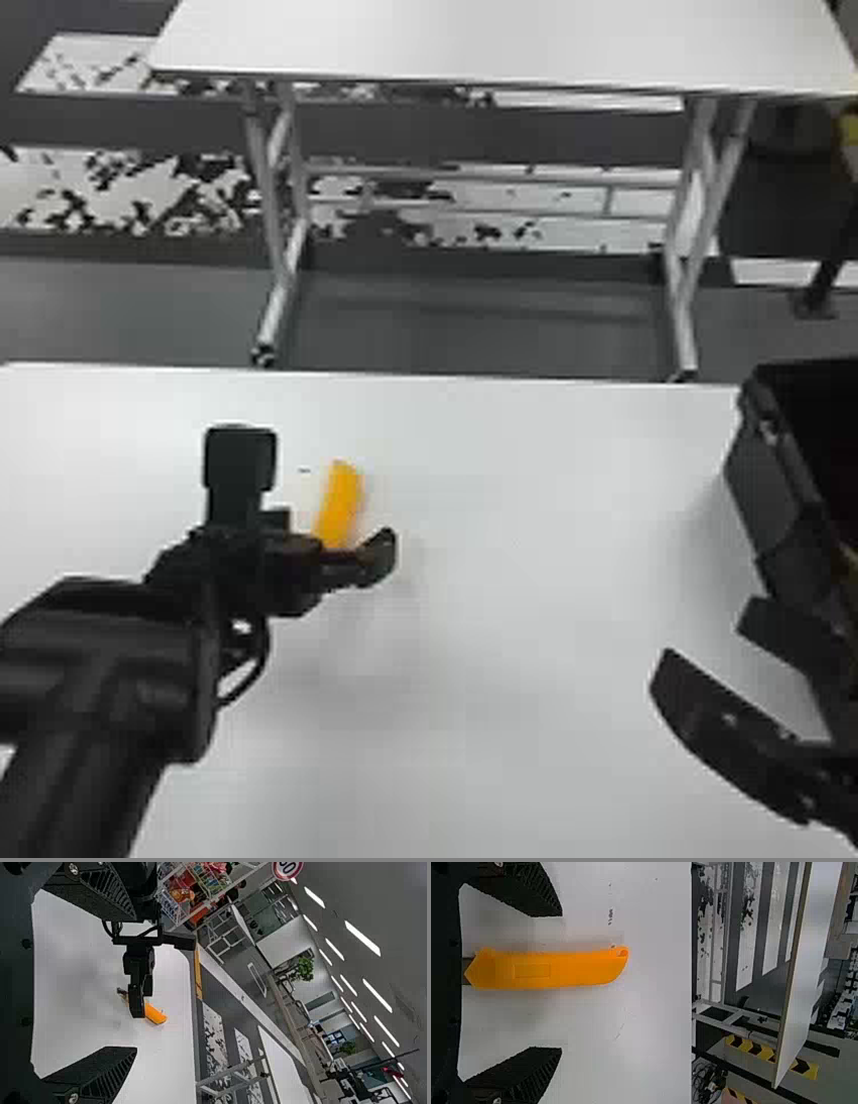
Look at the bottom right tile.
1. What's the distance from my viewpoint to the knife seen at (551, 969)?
The depth is 17.0 cm.
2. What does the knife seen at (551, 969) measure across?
Looks like 2.8 cm.
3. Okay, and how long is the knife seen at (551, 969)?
Probably 12.2 cm.
